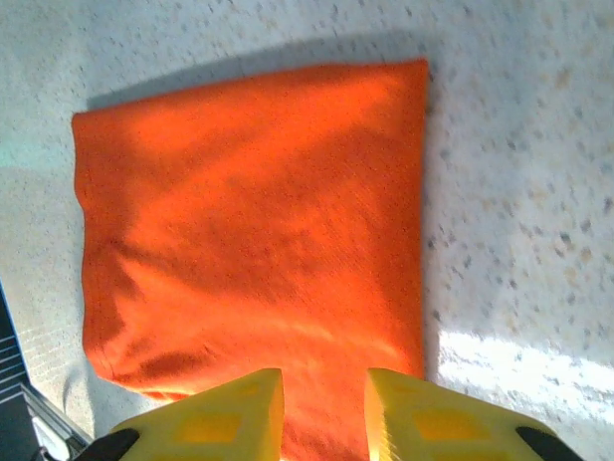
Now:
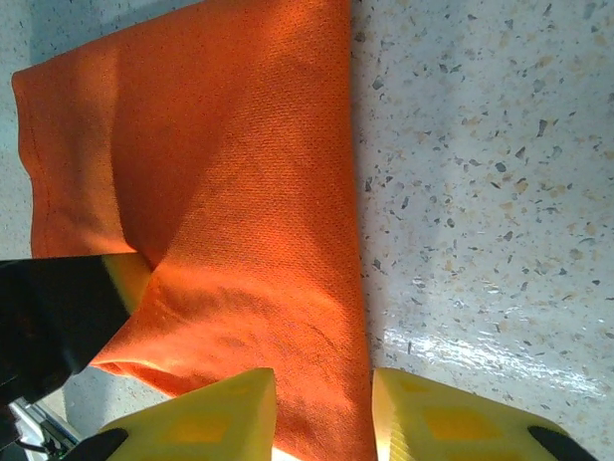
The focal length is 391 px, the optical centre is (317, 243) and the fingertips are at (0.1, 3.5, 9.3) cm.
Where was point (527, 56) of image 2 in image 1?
[596, 142]
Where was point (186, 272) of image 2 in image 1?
[243, 316]
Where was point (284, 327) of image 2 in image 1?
[341, 369]
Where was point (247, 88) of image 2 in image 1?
[317, 150]
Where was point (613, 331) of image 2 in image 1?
out of view
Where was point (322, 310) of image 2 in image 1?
[382, 356]
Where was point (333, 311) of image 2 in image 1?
[393, 357]
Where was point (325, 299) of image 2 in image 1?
[386, 346]
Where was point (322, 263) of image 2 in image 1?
[386, 314]
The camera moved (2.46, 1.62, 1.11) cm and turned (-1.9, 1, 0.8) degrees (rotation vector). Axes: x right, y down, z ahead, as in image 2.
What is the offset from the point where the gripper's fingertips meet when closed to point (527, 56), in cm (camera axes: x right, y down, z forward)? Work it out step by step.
Match in image 1: (596, 142)
Lens distortion: small
Corrected for the turn = (596, 142) rotated by (1.9, -1, -0.8) degrees = (587, 126)
Disparity in y = 126 - 56 = 70 px
Pixels from centre = 126 - 243 = -117 px
Depth = (focal length * move down - pixels from centre * move ahead) / disparity = (391 * 1.62 - (-117) * 1.11) / 70 = (633.42 - (-129.87)) / 70 = 763.29 / 70 = 10.9 cm
Right of the camera = (x - centre x) * depth / focal length = (527 - 317) * 10.9 / 391 = 5.9 cm
Down from the camera = (y - centre y) * depth / focal length = (56 - 243) * 10.9 / 391 = -5.2 cm
Offset = (right, down, depth) - fingertips = (5.9, -5.2, 10.9) - (0.1, 3.5, 9.3) = (5.8, -8.7, 1.6) cm
Is that point where the fingertips would close? no
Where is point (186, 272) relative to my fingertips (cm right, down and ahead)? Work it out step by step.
Match in image 1: (243, 316)
Lens distortion: small
Corrected for the turn = (243, 316) rotated by (1.9, -1, -0.8) degrees = (237, 304)
Disparity in x = 237 - 186 = 51 px
Pixels from centre = 237 - 317 = -80 px
Depth = (focal length * move right - pixels from centre * move ahead) / disparity = (391 * 2.46 - (-80) * 1.11) / 51 = (961.86 - (-88.8)) / 51 = 1050.66 / 51 = 20.6 cm
Right of the camera = (x - centre x) * depth / focal length = (186 - 317) * 20.6 / 391 = -6.9 cm
Down from the camera = (y - centre y) * depth / focal length = (272 - 243) * 20.6 / 391 = 1.5 cm
Offset = (right, down, depth) - fingertips = (-6.9, 1.5, 20.6) - (0.1, 3.5, 9.3) = (-7.0, -2.0, 11.3) cm
Is that point where the fingertips would close? no
